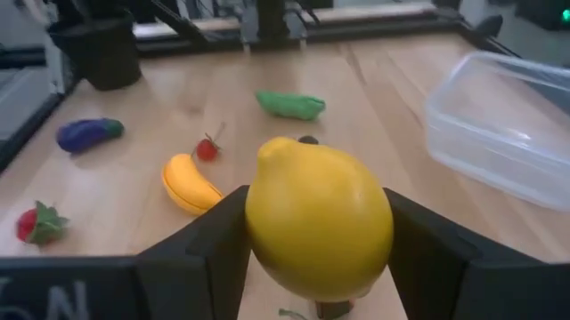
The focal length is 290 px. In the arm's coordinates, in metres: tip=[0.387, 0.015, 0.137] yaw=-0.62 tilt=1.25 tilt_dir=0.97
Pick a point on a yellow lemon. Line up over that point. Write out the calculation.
Yellow lemon: at (318, 218)
Where the gripper would land: (312, 207)
Gap right in the picture ≈ -0.001 m
Gap up in the picture ≈ -0.026 m
Picture right, in the arm's axes = (cos(yaw), sin(yaw)) = (cos(-0.62), sin(-0.62)) = (0.814, -0.581)
Picture up, in the arm's axes = (-sin(yaw), cos(yaw)) = (0.581, 0.814)
Move = gap right · picture right + gap up · picture up = -0.001 · (0.814, -0.581) + (-0.026) · (0.581, 0.814) = (-0.016, -0.021) m
New position = tip + move = (0.387, 0.015) + (-0.016, -0.021) = (0.371, -0.006) m
Distance to move = √((-0.016)² + (-0.021)²) = 0.026 m
Lined up before the move (within 0.02 m)? 0.026 ≥ 0.02, so no
